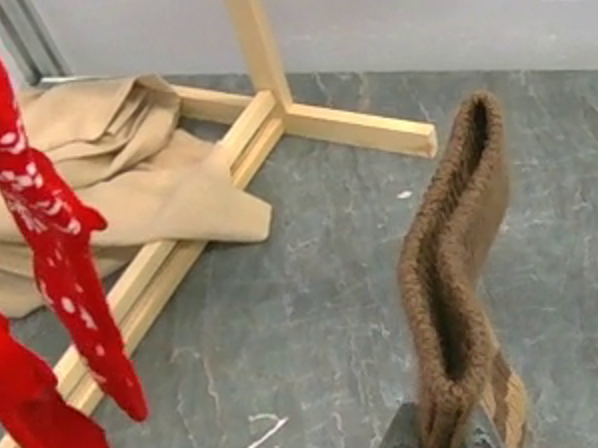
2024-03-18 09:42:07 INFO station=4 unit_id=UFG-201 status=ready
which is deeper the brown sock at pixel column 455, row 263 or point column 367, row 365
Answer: Point column 367, row 365
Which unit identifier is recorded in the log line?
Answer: UFG-201
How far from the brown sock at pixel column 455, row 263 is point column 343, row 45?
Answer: Approx. 0.704 m
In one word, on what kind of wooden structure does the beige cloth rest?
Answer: Frame
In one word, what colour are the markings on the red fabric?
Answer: White
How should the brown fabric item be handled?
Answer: Grip the soft fabric firmly but gently, and avoid snagging or stretching it.
